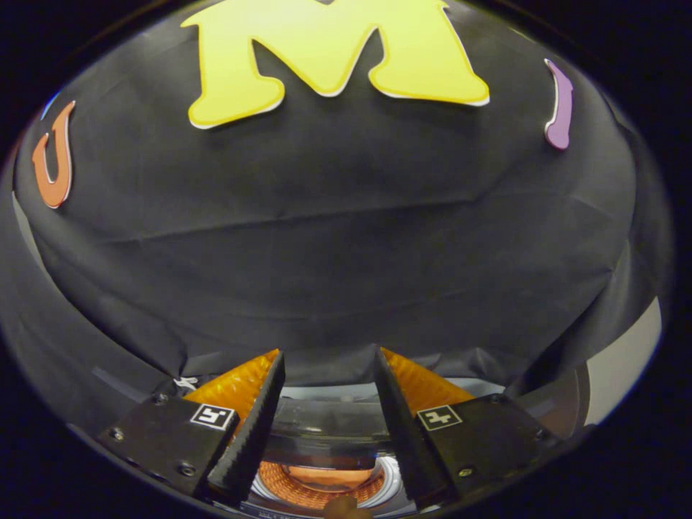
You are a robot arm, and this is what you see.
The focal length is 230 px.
Operator: I'm wondering how far the point at (x=146, y=226) is from the point at (x=388, y=298).
a: 0.998 m
b: 0.516 m
c: 0.267 m
d: 0.138 m
Robot: b: 0.516 m
Operator: I'm wondering how far the point at (x=453, y=400) is from the point at (x=295, y=321).
a: 0.800 m
b: 0.511 m
Robot: b: 0.511 m
Operator: I'm wondering how far the point at (x=244, y=104) is from the point at (x=411, y=336).
a: 0.736 m
b: 0.179 m
c: 0.363 m
d: 0.088 m
Robot: a: 0.736 m
Operator: is the camera less than 1 m away from the point at (x=411, y=336)
a: No
b: Yes
Robot: b: Yes
Operator: Depth-wise, which is further back, the point at (x=476, y=202) or the point at (x=244, y=104)?
a: the point at (x=476, y=202)
b: the point at (x=244, y=104)
Robot: a: the point at (x=476, y=202)
